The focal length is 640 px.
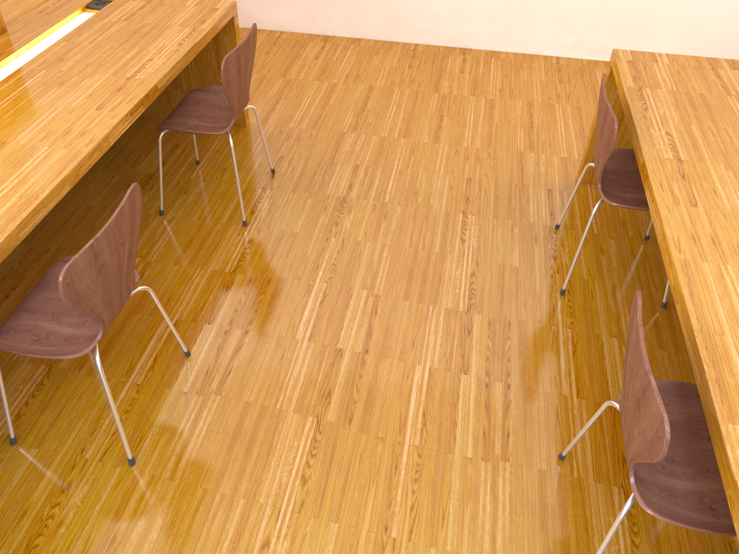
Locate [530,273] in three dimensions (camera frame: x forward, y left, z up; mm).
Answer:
(2447, -614, 15)

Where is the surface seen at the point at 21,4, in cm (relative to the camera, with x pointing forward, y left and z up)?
(341, 185, 145)

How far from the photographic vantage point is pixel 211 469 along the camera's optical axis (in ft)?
5.86

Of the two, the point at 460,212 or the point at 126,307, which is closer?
the point at 126,307

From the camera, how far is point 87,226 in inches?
102

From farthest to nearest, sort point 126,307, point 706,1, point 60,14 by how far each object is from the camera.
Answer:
1. point 706,1
2. point 60,14
3. point 126,307

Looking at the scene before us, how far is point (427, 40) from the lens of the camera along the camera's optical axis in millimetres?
4093

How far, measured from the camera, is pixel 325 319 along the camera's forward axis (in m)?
2.23

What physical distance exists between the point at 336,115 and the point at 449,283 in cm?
139

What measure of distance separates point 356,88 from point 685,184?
2.17m

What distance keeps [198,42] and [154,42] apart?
0.17 metres

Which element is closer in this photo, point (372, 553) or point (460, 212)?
point (372, 553)

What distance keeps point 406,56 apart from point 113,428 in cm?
292

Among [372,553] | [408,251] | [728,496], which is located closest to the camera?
[728,496]

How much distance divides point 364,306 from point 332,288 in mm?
151

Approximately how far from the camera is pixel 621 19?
3.81 m

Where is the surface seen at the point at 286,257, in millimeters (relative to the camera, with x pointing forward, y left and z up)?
(2478, 320, 74)

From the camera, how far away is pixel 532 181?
2.93 meters

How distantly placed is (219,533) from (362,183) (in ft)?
5.50

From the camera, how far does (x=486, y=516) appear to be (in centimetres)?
170

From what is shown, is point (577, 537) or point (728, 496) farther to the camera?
point (577, 537)

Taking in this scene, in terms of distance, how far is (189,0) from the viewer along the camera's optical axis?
9.38ft

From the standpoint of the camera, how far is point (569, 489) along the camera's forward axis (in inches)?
69.6
